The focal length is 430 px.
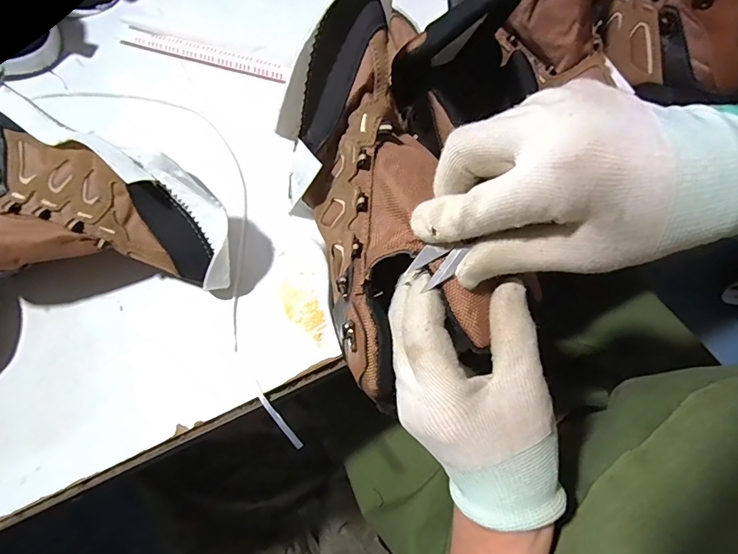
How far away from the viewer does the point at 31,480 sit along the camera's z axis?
13.54 inches

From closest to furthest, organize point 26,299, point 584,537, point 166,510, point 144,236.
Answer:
point 584,537 < point 144,236 < point 26,299 < point 166,510

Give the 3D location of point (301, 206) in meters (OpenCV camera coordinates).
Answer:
(-0.048, -0.050, 0.300)

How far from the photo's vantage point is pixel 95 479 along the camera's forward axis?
1.148ft

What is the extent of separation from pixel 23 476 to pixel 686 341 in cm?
70.8

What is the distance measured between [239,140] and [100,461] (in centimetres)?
32.0

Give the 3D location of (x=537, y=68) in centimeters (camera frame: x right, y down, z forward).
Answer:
(15.6, -19.4, 39.6)

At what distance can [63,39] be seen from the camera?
501 millimetres

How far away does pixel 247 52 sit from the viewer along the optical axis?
47.5 centimetres

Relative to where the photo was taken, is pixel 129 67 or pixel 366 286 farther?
pixel 129 67

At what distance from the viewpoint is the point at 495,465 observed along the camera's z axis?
193 mm

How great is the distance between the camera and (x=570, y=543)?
0.221 meters

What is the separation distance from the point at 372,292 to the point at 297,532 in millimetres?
898

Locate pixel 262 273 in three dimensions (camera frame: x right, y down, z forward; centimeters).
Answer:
(-10.0, -0.4, 39.8)

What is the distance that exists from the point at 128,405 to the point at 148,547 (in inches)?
32.78

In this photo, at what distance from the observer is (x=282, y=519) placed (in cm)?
92.6

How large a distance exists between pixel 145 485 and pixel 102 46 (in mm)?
804

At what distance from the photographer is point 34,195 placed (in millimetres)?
336

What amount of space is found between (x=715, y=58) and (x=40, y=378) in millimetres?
654

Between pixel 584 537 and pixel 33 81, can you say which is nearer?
pixel 584 537

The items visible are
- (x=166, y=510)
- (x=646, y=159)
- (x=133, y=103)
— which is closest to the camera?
(x=646, y=159)

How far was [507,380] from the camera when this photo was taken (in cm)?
19.8

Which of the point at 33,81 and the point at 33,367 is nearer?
the point at 33,367
